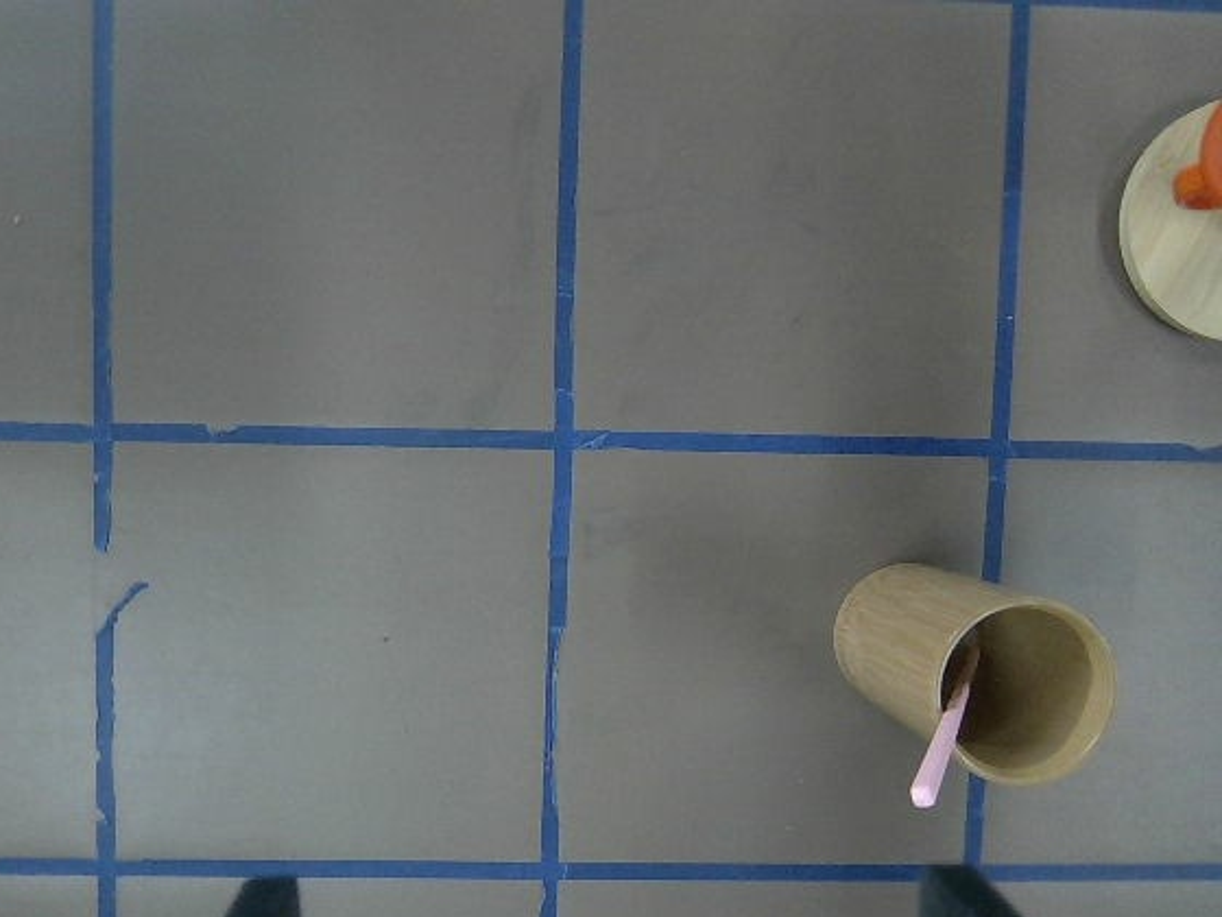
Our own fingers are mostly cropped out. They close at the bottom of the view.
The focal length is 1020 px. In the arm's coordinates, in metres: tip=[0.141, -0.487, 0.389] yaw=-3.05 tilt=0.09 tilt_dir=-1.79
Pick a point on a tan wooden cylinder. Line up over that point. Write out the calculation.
Tan wooden cylinder: pixel (1039, 708)
Where the gripper would land: (534, 614)
Gap right in the picture ≈ 0.230 m
Gap up in the picture ≈ -0.039 m
Picture right, in the arm's axes = (cos(yaw), sin(yaw)) = (cos(-3.05), sin(-3.05)) = (-0.996, -0.091)
Picture up, in the arm's axes = (-sin(yaw), cos(yaw)) = (0.091, -0.996)
Move = gap right · picture right + gap up · picture up = 0.230 · (-0.996, -0.091) + (-0.039) · (0.091, -0.996) = (-0.233, 0.018) m
Target = tip + move = (0.141, -0.487) + (-0.233, 0.018) = (-0.092, -0.469) m
Distance to move = √((-0.233)² + 0.018²) = 0.234 m
Lined up already (within 0.02 m)? 0.234 ≥ 0.02, so no
